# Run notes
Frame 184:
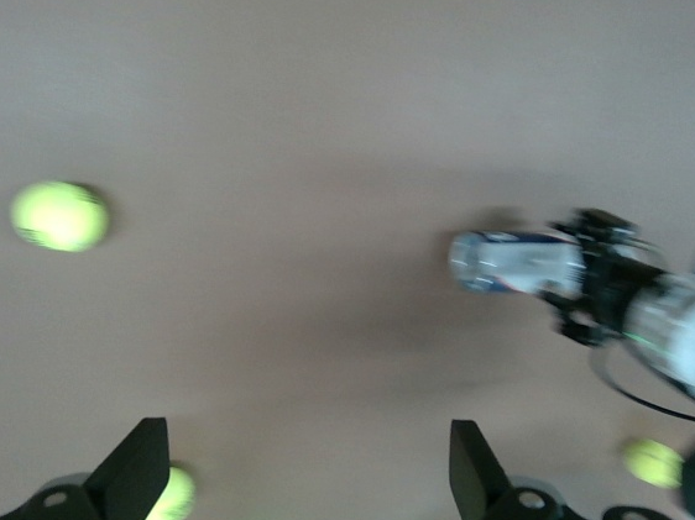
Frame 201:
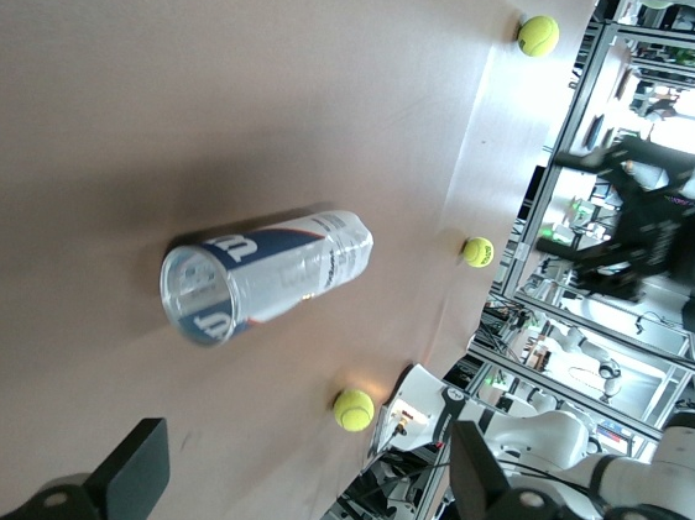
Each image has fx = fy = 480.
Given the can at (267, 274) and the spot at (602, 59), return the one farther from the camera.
spot at (602, 59)

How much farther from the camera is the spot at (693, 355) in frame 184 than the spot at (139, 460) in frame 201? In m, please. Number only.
0.212

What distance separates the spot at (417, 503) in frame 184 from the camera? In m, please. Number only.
0.721

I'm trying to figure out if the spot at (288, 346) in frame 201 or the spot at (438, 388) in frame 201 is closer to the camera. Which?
spot at (288, 346) in frame 201

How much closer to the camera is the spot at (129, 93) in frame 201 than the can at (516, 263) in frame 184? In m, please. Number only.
0.263

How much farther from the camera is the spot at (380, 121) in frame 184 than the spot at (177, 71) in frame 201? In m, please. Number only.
0.250

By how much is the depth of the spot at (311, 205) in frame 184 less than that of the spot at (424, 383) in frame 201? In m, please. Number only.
0.546

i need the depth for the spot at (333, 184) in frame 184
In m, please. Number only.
0.558

